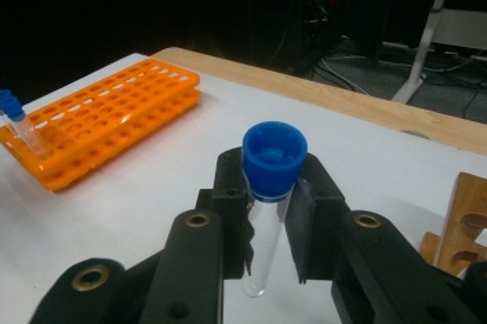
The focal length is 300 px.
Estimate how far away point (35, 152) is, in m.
0.310
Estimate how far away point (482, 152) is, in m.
0.355
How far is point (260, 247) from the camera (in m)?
0.099
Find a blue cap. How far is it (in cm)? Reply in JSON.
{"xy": [272, 159], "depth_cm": 8.3}
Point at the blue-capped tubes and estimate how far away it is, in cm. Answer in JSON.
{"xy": [6, 108], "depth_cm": 27.1}
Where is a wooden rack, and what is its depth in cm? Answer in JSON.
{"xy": [479, 207], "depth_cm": 17.7}
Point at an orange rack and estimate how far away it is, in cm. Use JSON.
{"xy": [108, 95], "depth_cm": 40.6}
